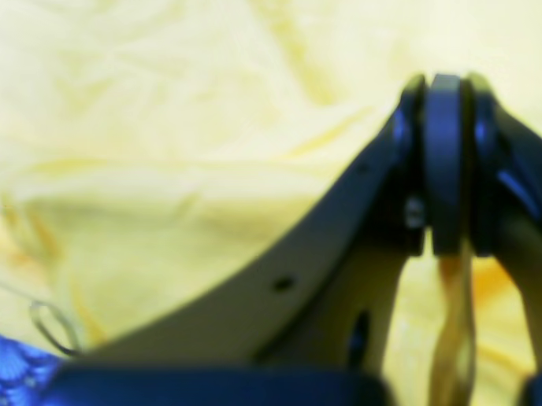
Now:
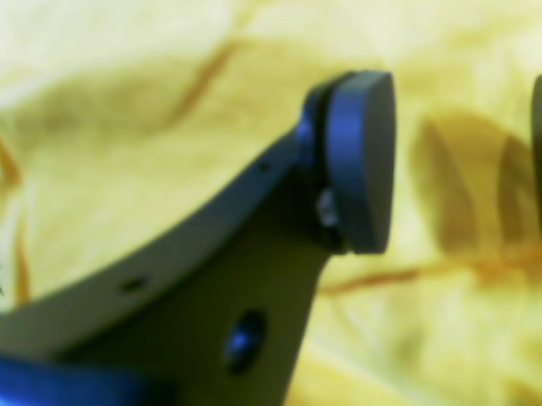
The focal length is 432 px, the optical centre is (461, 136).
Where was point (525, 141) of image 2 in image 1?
hidden
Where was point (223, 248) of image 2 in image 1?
on the gripper
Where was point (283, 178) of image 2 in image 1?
on the gripper
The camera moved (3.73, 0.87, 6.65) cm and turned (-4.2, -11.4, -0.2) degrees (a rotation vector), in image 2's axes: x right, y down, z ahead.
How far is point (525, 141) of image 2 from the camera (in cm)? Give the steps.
Match in image 1: hidden, so can't triangulate
Depth by eye ≈ 12.9 cm
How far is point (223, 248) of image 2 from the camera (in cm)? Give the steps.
Match in image 1: it moves with the camera, so can't triangulate
Depth by eye ≈ 6.3 cm
